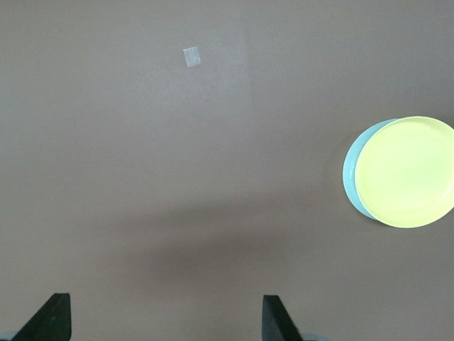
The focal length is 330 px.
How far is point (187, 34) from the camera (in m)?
0.537
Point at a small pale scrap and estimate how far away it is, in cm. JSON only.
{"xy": [191, 53], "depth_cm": 54.2}
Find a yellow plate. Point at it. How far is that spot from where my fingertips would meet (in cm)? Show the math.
Where the fingertips would meet: pixel (167, 302), depth: about 16.4 cm
Yellow plate: pixel (404, 169), depth: about 54.1 cm
Forward = object depth - fingertip depth = 54.1 - 16.4 = 37.7 cm
Right of the fingertips: about 37.4 cm
Down from the fingertips: about -7.9 cm
Straight-line distance = sqrt(forward^2 + right^2 + down^2) = sqrt(37.7^2 + 37.4^2 + (-7.9)^2) = 53.7 cm
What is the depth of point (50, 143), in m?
0.575
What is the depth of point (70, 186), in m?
0.585
